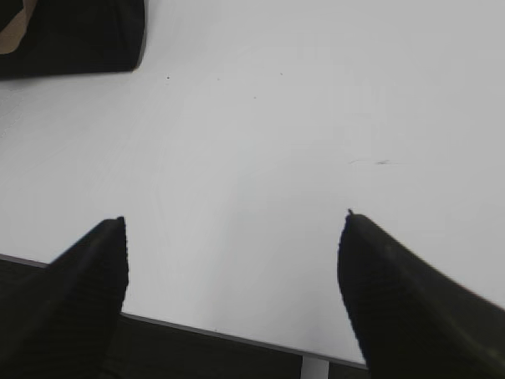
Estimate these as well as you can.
To reach the bag at [71, 22], the hand has to go left.
For the fingers to point right at the bag at [71, 22], the wrist-cam view says move up.
Only counting the approach direction, the bag at [71, 22] is forward of the fingertip plane by 13 inches.
